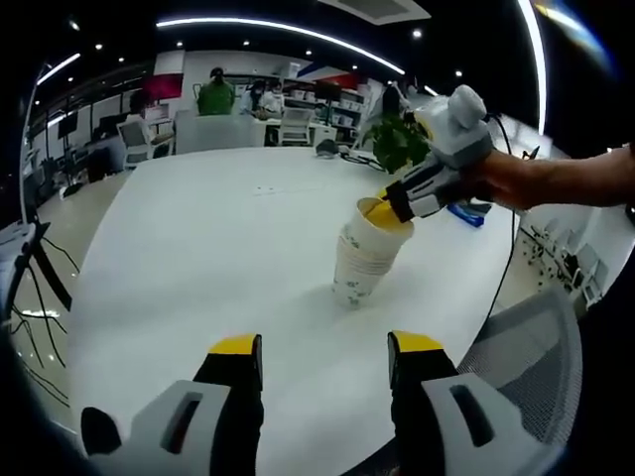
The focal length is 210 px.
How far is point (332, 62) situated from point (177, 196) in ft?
20.665

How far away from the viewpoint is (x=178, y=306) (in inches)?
9.06

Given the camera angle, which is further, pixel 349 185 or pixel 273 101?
pixel 273 101

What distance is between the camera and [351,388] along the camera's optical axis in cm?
19.2

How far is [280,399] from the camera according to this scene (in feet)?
0.559

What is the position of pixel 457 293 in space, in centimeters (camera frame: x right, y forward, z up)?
(27.5, 35.1, -11.1)

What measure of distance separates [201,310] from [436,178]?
33.1 cm

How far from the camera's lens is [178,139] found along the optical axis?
78.9 cm

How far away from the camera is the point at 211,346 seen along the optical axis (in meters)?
0.202

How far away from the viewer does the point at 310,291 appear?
309 mm

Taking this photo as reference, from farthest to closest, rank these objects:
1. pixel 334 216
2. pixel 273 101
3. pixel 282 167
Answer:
pixel 273 101, pixel 282 167, pixel 334 216

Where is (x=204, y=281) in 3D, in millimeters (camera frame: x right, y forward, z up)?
(-179, 279, -66)

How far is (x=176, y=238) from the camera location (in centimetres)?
34.1

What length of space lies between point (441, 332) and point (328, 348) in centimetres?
18.4

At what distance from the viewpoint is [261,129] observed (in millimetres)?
2538

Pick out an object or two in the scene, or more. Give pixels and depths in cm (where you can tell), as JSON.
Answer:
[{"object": "top cup", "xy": [369, 238], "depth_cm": 21.7}, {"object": "white tabletop", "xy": [218, 248], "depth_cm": 34.6}, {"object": "grey mesh chair", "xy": [536, 337]}]

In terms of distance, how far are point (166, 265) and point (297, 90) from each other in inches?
233.26

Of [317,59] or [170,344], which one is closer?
[170,344]
